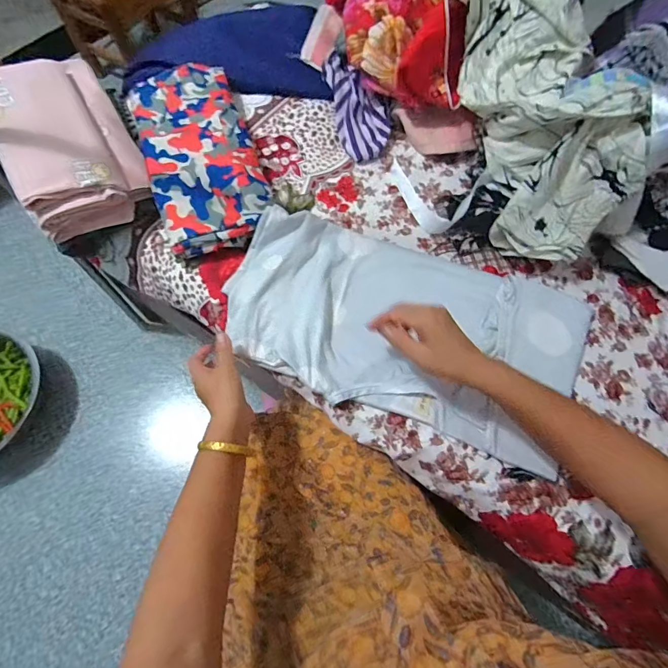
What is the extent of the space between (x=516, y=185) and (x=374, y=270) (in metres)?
0.23

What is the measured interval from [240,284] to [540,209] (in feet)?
1.40

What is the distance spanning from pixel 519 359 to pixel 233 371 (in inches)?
14.55

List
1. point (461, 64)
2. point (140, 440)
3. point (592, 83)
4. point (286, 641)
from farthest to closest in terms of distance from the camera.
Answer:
point (140, 440), point (461, 64), point (592, 83), point (286, 641)

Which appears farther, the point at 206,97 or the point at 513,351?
the point at 206,97

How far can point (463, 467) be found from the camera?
0.46 metres

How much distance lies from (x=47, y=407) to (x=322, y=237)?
0.82m

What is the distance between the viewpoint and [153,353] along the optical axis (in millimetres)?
999

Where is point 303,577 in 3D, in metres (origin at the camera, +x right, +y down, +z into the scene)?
(-0.037, 0.291, 0.457)

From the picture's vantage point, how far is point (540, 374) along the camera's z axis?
0.51m

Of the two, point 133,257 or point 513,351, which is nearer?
point 513,351

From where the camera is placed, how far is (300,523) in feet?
1.59

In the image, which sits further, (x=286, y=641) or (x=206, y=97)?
(x=206, y=97)

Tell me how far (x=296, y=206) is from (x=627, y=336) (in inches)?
20.06

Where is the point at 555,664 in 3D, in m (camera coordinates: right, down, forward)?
(0.141, 0.210, 0.243)

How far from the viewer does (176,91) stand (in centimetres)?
58.5

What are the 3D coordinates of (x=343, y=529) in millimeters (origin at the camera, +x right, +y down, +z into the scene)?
(13, 252, 492)

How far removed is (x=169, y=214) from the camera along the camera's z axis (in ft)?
1.72

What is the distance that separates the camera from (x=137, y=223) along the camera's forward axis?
558 mm

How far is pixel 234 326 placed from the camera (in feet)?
1.72

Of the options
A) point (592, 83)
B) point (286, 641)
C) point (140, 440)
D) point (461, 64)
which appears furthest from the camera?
point (140, 440)

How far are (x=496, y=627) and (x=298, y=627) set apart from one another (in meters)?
0.21

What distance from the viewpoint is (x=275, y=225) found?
528 mm
